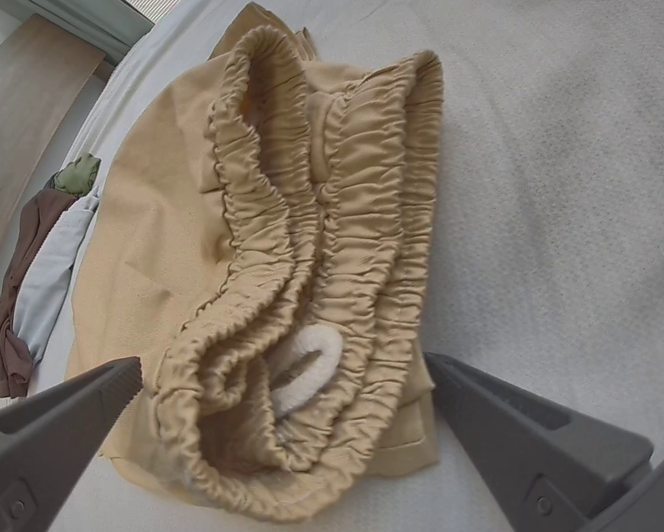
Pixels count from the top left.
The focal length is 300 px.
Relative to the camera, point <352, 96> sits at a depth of 9.1 centimeters.
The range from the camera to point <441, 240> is 9.4 centimeters.
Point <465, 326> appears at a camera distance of 8.5 centimeters.
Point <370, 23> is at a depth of 13.7 centimeters.
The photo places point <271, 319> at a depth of 8.3 centimeters.
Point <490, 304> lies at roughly 8.2 centimeters from the camera.
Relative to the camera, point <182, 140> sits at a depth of 14.6 centimeters.
